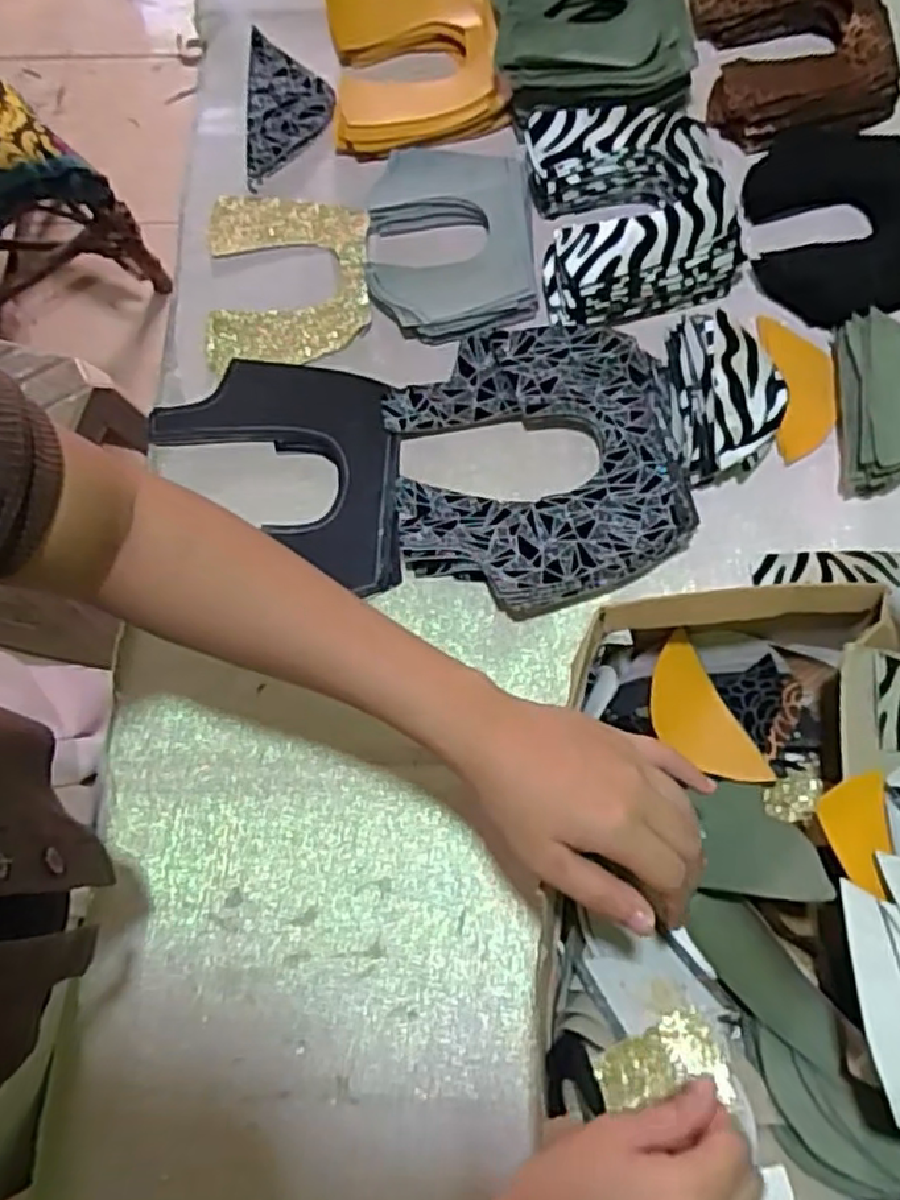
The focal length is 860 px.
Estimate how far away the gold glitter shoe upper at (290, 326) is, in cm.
65.8
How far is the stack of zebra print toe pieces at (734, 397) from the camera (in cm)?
59.1
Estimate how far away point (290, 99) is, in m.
0.70
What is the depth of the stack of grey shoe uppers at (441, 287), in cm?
64.9
